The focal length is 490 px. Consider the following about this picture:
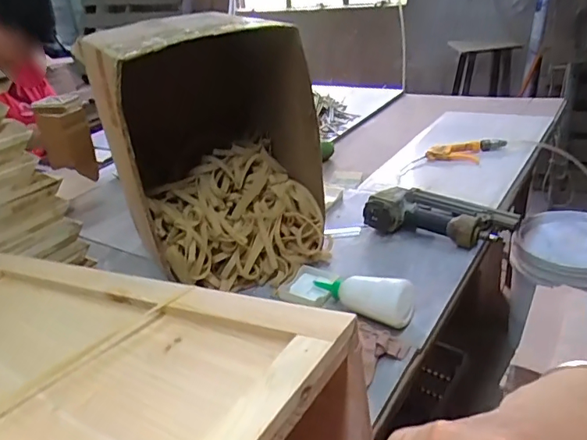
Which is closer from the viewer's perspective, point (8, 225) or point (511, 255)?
point (8, 225)

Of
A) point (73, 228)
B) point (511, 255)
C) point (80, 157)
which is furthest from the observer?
point (511, 255)

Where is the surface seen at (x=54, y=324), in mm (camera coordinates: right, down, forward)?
(-200, 87, 408)

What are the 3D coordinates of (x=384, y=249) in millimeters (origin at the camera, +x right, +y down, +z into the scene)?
(157, 50, 841)

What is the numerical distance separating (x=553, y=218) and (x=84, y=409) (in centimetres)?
143.0

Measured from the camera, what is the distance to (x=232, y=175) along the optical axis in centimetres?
79.7

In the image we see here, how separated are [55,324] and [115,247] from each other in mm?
575

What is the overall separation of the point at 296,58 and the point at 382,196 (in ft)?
1.050

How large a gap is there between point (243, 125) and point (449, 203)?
395mm

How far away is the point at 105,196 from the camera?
1.114 metres

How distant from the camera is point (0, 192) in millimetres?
616

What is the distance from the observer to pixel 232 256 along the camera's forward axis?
783mm

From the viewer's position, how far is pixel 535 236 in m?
1.364

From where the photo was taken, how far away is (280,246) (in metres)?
0.792

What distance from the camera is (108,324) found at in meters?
0.388

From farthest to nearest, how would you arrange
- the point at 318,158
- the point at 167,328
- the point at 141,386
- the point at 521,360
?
the point at 318,158
the point at 521,360
the point at 167,328
the point at 141,386

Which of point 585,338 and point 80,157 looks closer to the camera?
point 585,338

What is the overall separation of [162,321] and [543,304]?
525 millimetres

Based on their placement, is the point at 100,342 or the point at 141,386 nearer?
the point at 141,386

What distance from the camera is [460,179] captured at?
1.135m

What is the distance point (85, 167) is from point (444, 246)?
868 mm

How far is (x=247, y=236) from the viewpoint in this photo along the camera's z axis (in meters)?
0.787

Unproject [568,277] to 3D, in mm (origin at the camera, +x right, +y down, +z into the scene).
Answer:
(698, 146, 1239)
